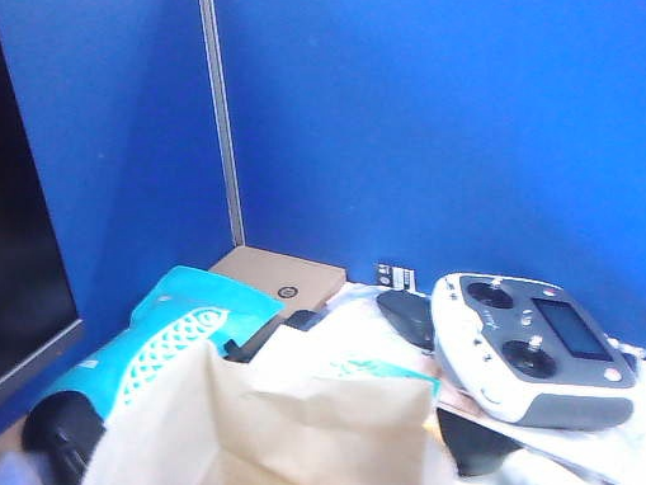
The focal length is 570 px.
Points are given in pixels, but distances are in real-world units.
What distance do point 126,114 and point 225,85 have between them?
0.156 meters

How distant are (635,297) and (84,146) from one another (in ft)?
1.806

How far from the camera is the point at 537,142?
0.551 m

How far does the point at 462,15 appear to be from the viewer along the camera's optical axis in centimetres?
53.0

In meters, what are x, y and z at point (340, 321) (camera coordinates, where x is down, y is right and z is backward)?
(0.089, 0.020, -0.650)

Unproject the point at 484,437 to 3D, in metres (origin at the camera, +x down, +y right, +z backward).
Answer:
(0.160, 0.133, -0.484)

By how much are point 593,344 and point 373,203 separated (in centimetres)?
27.2

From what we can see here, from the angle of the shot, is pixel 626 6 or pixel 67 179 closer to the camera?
pixel 626 6

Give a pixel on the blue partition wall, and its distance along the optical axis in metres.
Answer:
[452,90], 0.566 metres

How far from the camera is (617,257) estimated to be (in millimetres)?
564

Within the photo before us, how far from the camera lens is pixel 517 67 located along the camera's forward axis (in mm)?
529

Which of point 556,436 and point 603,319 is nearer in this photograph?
point 556,436

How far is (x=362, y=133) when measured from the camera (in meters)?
0.636

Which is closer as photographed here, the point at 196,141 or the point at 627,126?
the point at 627,126

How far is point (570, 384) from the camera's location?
470 mm

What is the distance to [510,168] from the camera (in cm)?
57.4

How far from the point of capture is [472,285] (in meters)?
0.583

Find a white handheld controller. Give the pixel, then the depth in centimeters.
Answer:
(534, 349), 50.7 centimeters

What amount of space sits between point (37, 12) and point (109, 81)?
9.5 centimetres
